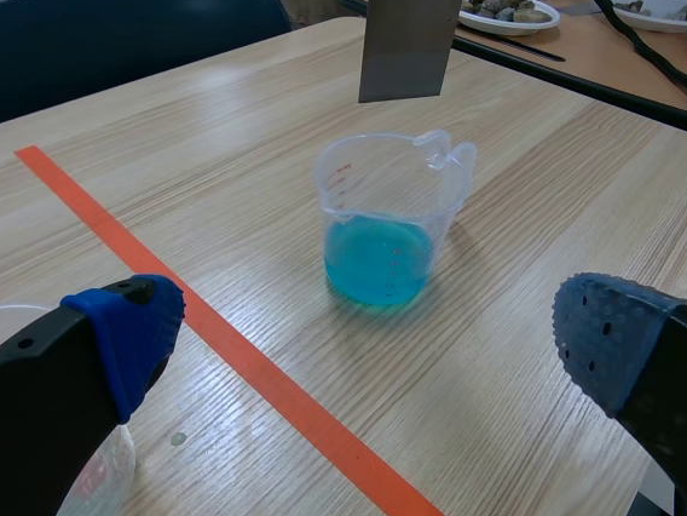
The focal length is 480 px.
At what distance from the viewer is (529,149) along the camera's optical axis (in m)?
0.49

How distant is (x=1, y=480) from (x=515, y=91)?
0.62 meters

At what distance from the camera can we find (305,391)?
275mm

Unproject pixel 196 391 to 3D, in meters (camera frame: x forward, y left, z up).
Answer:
(0.272, 0.086, -0.078)

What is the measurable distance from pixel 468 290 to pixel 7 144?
0.44 m

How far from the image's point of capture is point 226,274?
341 mm

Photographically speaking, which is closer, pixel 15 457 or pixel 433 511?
pixel 15 457

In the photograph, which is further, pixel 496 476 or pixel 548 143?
pixel 548 143

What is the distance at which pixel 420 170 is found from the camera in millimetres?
331

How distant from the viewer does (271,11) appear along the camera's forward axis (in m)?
0.68

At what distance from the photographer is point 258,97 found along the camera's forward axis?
1.762ft

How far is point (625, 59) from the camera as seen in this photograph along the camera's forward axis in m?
0.67

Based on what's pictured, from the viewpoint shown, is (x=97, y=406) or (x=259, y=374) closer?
(x=97, y=406)

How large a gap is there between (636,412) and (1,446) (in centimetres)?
10.4

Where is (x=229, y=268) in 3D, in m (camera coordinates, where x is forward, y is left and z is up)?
(0.345, 0.084, -0.008)

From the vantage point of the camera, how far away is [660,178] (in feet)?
1.52

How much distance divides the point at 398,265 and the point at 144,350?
21.3 centimetres

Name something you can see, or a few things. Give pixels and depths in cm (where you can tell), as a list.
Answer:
- blue beaker (384, 224)
- sheet (406, 36): 22.6 cm
